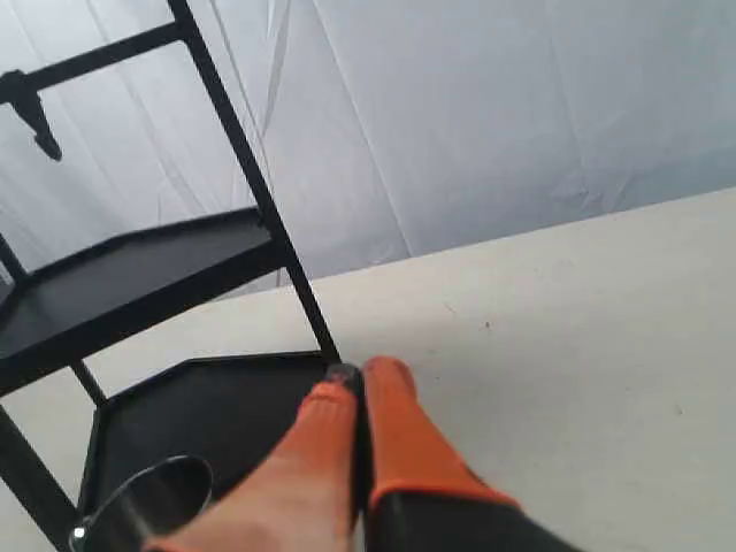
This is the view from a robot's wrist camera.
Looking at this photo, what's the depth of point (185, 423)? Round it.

Approx. 54 centimetres

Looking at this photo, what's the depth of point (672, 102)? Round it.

Approx. 63 centimetres

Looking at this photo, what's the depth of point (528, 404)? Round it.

Approx. 42 centimetres

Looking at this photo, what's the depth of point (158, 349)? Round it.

Approx. 73 centimetres

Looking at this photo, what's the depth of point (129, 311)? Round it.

Approx. 37 centimetres

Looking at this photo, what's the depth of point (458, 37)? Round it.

Approx. 65 centimetres

